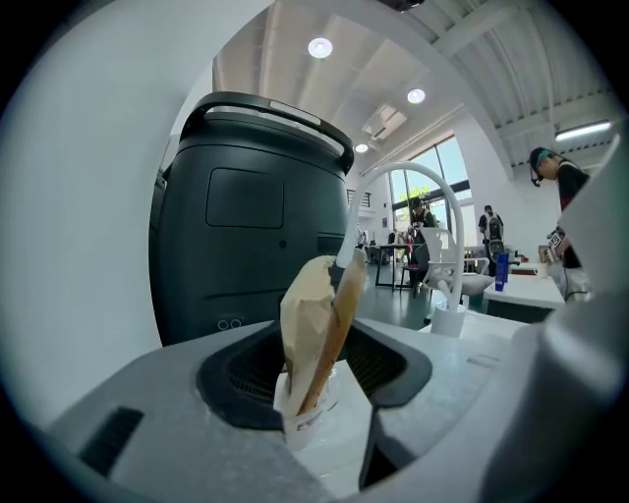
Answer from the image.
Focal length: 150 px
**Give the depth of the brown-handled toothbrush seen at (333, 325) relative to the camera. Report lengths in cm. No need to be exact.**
7 centimetres

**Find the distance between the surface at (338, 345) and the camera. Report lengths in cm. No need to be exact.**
7 centimetres

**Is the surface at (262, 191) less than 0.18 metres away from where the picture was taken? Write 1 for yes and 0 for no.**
0

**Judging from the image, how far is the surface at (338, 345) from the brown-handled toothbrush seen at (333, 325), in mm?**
14 millimetres

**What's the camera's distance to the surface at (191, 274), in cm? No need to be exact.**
23 centimetres

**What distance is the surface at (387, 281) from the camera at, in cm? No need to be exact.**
256 centimetres

